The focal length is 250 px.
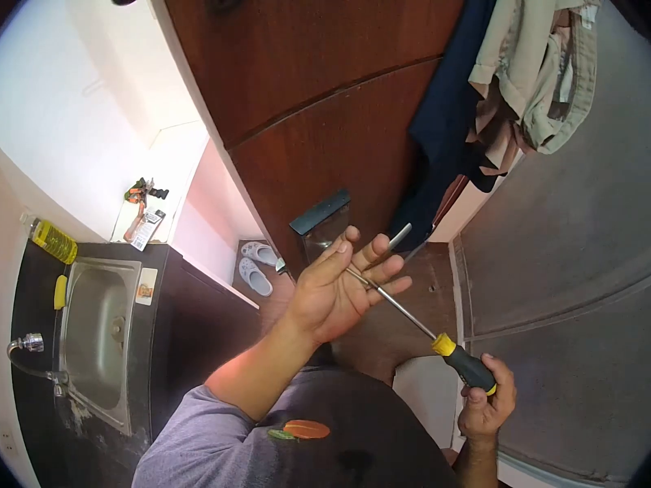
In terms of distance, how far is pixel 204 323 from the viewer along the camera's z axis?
66.2 centimetres

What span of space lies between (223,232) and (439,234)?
1238mm

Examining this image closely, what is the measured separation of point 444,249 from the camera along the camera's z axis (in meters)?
1.396

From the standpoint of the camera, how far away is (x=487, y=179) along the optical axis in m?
0.576

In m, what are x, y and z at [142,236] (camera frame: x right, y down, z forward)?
(-0.434, -0.019, 0.481)

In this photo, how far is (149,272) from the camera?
1.527 ft

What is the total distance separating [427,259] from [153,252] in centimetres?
132.4

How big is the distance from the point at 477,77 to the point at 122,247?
786mm

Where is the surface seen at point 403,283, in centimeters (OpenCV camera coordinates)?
(8.2, 4.2, 25.4)

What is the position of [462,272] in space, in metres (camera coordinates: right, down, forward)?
(0.724, 0.148, 1.184)

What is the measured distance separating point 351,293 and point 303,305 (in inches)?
2.17

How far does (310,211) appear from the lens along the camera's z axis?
10.36 inches

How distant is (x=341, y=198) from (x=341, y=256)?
0.065 m

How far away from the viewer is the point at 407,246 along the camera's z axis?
0.600 metres

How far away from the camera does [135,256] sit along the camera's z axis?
19.06 inches

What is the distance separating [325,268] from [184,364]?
574 millimetres

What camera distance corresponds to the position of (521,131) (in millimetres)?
248

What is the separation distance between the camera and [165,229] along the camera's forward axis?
0.497m
